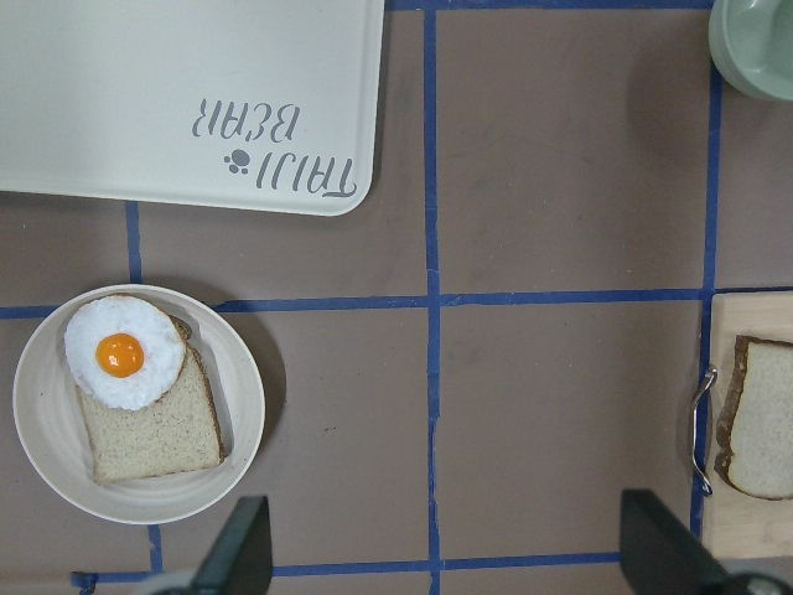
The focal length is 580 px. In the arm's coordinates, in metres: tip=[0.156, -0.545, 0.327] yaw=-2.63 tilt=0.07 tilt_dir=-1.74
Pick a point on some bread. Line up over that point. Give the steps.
Bread: pixel (756, 420)
Spot straight below the gripper: (398, 342)
Error right in the picture ≈ 0.299 m
Error up in the picture ≈ -0.070 m
Picture right, in the arm's axes = (cos(yaw), sin(yaw)) = (cos(-2.63), sin(-2.63)) = (-0.872, -0.490)
Picture up, in the arm's axes = (-sin(yaw), cos(yaw)) = (0.490, -0.872)
Move = error right * picture right + error up * picture up = 0.299 * (-0.872, -0.490) + (-0.070) * (0.490, -0.872) = (-0.295, -0.085) m
Goal = tip + move = (0.156, -0.545) + (-0.295, -0.085) = (-0.139, -0.630) m
Length of the move = sqrt((-0.295)^2 + (-0.085)^2) = 0.307 m
Lined up before the move (within 0.02 m)? 0.307 >= 0.02, so no
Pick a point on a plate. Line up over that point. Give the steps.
Plate: pixel (51, 428)
Spot straight below the gripper: (398, 342)
Error right in the picture ≈ -0.289 m
Error up in the picture ≈ -0.064 m
Picture right, in the arm's axes = (cos(yaw), sin(yaw)) = (cos(-2.63), sin(-2.63)) = (-0.872, -0.490)
Picture up, in the arm's axes = (-sin(yaw), cos(yaw)) = (0.490, -0.872)
Move = error right * picture right + error up * picture up = -0.289 * (-0.872, -0.490) + (-0.064) * (0.490, -0.872) = (0.221, 0.197) m
Goal = tip + move = (0.156, -0.545) + (0.221, 0.197) = (0.377, -0.348) m
Length of the move = sqrt(0.221^2 + 0.197^2) = 0.296 m
Lined up before the move (within 0.02 m)? 0.296 >= 0.02, so no
